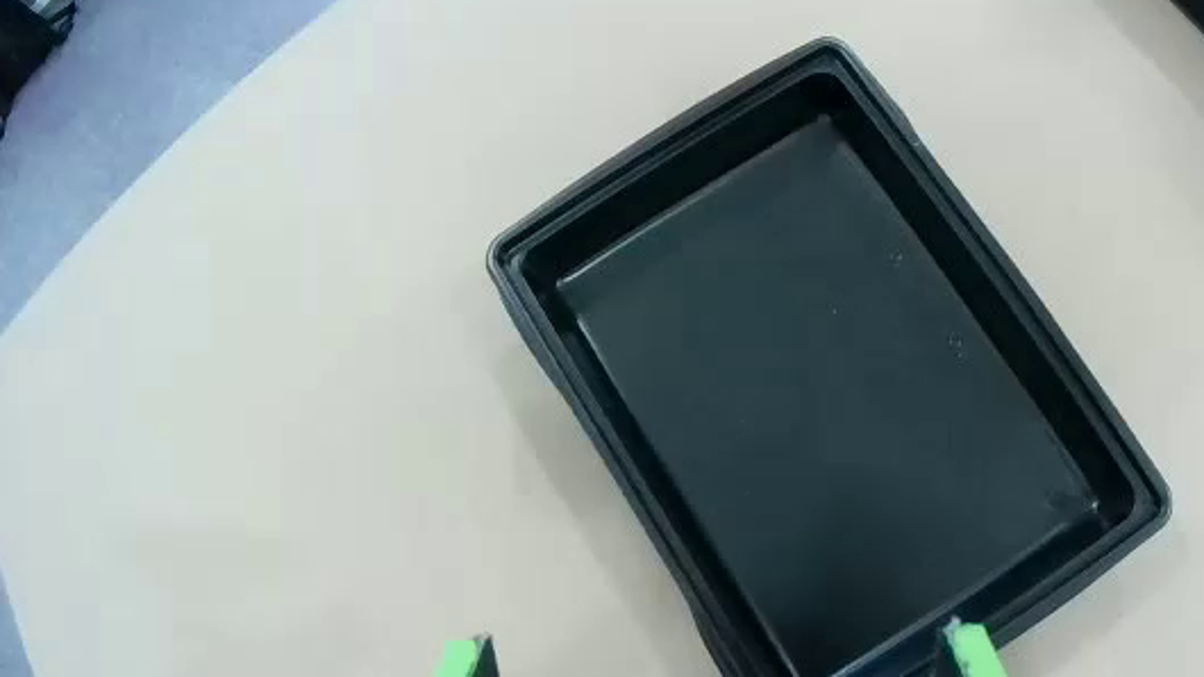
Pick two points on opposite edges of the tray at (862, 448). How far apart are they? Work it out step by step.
Actual size ≈ 13.4 cm
Edge pixels: (636, 513), (1011, 268)
Size in pixels = sqrt((1011 - 636)^2 + (513 - 268)^2) = 448 px
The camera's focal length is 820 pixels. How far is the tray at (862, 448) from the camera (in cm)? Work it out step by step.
Distance from the camera = focal length * actual size / size in pixels = 820 * 13.4 / 448 = 24.5 cm
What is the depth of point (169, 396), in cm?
30.2
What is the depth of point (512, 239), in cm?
25.8
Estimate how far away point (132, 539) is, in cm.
29.3
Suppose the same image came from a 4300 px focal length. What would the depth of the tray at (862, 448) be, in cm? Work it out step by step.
Distance from the camera = focal length * actual size / size in pixels = 4300 * 13.4 / 448 = 128.6 cm
